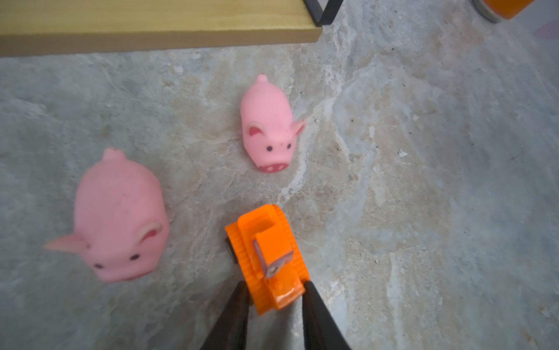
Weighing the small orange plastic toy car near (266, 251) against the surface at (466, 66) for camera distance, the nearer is the small orange plastic toy car near (266, 251).
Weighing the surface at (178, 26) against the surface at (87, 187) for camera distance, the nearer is the surface at (87, 187).
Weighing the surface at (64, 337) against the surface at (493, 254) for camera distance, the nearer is the surface at (64, 337).
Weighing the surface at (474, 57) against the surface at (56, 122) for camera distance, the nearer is the surface at (56, 122).
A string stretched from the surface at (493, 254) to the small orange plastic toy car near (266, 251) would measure 19 cm.
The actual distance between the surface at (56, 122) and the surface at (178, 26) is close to 8 cm.
